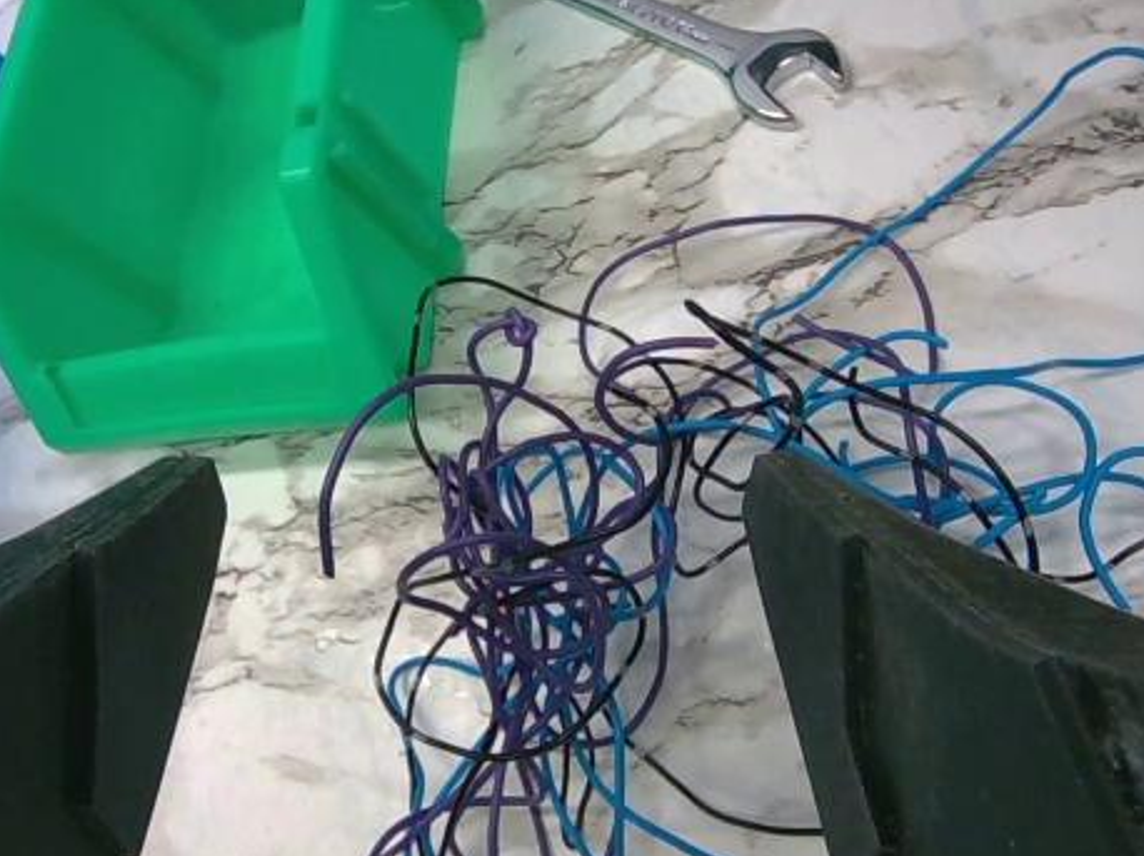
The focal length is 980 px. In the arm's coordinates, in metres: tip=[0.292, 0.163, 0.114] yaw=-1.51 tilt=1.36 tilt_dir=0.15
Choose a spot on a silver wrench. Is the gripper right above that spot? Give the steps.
Silver wrench: at (755, 61)
Going straight down, the gripper lands at: (663, 608)
Error right in the image ≈ 0.041 m
Error up in the image ≈ 0.145 m
Image right, in the arm's axes = (cos(yaw), sin(yaw)) = (cos(-1.51), sin(-1.51)) = (0.061, -0.998)
Image up, in the arm's axes = (-sin(yaw), cos(yaw)) = (0.998, 0.061)
Move = error right × image right + error up × image up = 0.041 × (0.061, -0.998) + 0.145 × (0.998, 0.061) = (0.147, -0.032) m
Goal = tip + move = (0.292, 0.163) + (0.147, -0.032) = (0.439, 0.131) m
Length of the move = √(0.147² + (-0.032)²) = 0.150 m
Lined up (within 0.02 m)? 0.150 ≥ 0.02, so no
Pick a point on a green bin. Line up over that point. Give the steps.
Green bin: at (196, 245)
Going straight down, the gripper lands at: (663, 608)
Error right in the image ≈ -0.152 m
Error up in the image ≈ 0.136 m
Image right, in the arm's axes = (cos(yaw), sin(yaw)) = (cos(-1.51), sin(-1.51)) = (0.061, -0.998)
Image up, in the arm's axes = (-sin(yaw), cos(yaw)) = (0.998, 0.061)
Move = error right × image right + error up × image up = -0.152 × (0.061, -0.998) + 0.136 × (0.998, 0.061) = (0.126, 0.160) m
Goal = tip + move = (0.292, 0.163) + (0.126, 0.160) = (0.418, 0.323) m
Length of the move = √(0.126² + 0.160²) = 0.204 m
Already lined up (within 0.02 m)? 0.204 ≥ 0.02, so no
